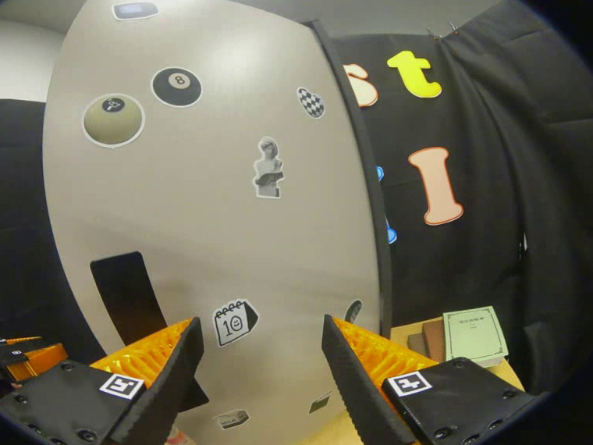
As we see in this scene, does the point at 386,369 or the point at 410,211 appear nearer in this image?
the point at 386,369

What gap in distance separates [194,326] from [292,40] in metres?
0.391

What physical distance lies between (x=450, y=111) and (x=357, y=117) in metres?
0.762

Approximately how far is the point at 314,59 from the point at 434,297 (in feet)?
3.157

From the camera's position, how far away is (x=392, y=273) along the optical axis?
840 mm

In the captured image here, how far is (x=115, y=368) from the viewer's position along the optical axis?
6.9 centimetres

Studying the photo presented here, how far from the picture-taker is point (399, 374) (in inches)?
3.18

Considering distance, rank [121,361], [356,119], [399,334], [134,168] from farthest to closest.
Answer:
1. [399,334]
2. [356,119]
3. [134,168]
4. [121,361]

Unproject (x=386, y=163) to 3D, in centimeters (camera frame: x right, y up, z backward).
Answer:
(32.2, 23.0, -81.7)

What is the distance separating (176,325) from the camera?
125 mm

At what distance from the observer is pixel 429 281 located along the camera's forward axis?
83.4 cm

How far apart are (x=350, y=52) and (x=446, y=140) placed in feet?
1.819

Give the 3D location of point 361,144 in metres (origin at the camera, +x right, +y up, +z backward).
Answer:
(0.097, 0.126, -0.336)

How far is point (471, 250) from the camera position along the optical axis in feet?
2.600

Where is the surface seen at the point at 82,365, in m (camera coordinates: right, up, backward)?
(-0.082, -0.068, -0.055)

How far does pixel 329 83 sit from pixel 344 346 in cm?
35.5

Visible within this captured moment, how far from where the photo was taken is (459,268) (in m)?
0.809

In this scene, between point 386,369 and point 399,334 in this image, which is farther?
point 399,334

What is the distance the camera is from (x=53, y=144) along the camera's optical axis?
8.8 centimetres

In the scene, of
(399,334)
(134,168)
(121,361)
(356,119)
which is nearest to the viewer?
(121,361)

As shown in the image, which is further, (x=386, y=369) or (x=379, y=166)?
(x=379, y=166)

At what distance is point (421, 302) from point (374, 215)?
0.720 meters

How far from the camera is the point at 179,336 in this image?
114 millimetres
